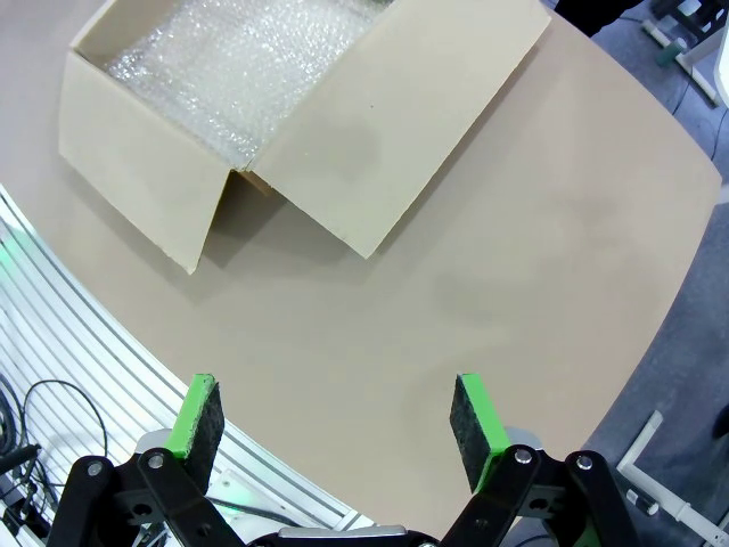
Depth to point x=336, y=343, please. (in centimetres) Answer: approx. 38.3 cm
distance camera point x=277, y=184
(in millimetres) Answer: approx. 302 mm
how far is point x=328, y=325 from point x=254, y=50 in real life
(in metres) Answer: approx. 0.297 m
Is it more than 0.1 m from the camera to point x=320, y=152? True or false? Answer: true
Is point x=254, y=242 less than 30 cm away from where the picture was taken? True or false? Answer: false
